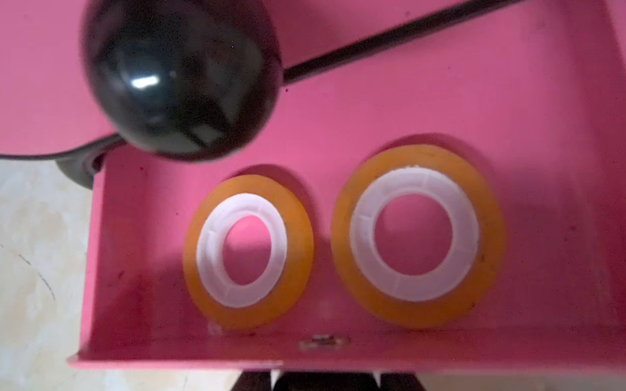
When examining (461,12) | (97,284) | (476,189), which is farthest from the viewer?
(97,284)

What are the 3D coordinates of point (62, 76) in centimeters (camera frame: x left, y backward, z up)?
(5.8, -8.0, 2.6)

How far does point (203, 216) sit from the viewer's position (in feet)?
0.457

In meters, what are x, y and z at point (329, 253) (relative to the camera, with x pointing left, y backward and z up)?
(-0.007, -0.128, -0.020)

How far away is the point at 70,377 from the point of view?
0.590 ft

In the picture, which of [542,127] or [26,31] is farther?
[542,127]

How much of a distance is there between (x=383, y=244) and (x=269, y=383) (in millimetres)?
57

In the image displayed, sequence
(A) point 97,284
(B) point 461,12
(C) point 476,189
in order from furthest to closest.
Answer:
(A) point 97,284
(C) point 476,189
(B) point 461,12

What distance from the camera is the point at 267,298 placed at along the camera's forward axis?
0.127 metres

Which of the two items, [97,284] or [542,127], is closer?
[542,127]

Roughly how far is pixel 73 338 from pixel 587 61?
0.826 ft

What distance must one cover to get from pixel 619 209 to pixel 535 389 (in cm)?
5.7

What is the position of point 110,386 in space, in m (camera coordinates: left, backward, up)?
(0.099, -0.169, -0.088)

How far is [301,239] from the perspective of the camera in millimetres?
127

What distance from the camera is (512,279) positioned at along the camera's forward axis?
0.109m

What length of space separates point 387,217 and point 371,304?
2.9cm

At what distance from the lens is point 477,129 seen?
114mm

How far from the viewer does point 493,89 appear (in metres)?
0.113

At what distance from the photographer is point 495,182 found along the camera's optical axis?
11.2 centimetres

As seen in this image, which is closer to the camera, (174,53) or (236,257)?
(174,53)

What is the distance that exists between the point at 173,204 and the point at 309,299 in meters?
0.073

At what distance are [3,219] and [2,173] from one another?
3.7 centimetres

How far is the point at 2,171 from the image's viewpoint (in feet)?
0.824
